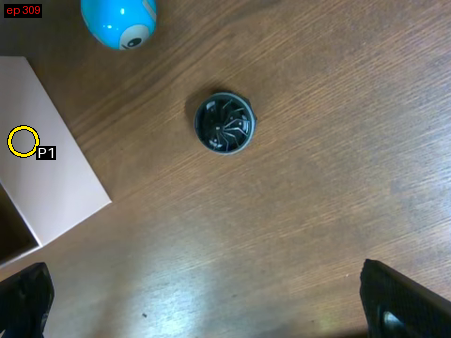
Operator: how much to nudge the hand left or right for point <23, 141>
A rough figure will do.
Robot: Left: 17 cm.
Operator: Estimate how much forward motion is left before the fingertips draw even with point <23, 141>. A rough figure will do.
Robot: 20 cm.
